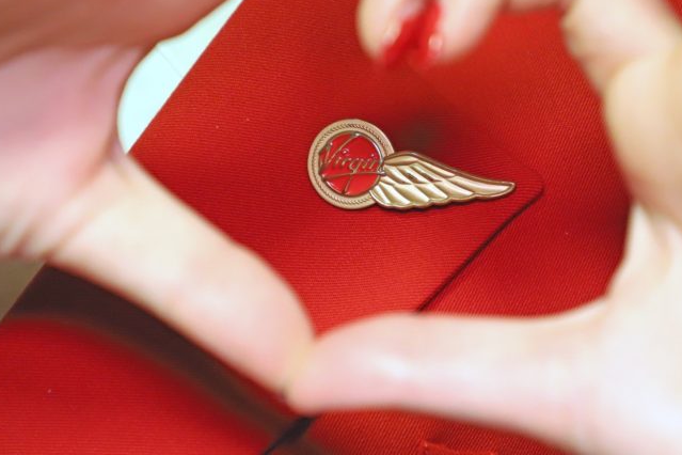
Q1. am i right that the gold wing is further from camera than the spot at (31,95)
Write 1 for yes and 0 for no.
A1. 1

Q2. closest to cam between the spot at (677,230) and the spot at (236,154)?
A2. spot at (677,230)

Q3. The gold pin badge and the spot at (599,21): which is further from the camera?
A3. gold pin badge

Q4. Give an estimate of the distance between the gold pin badge at (387,173) and the circular pin medallion at (349,162). Measure in m. Leave out the unit.
A4. 0.010

Q5. Say the depth of the circular pin medallion. Measure in m. Leave out the unit.
A5. 0.211

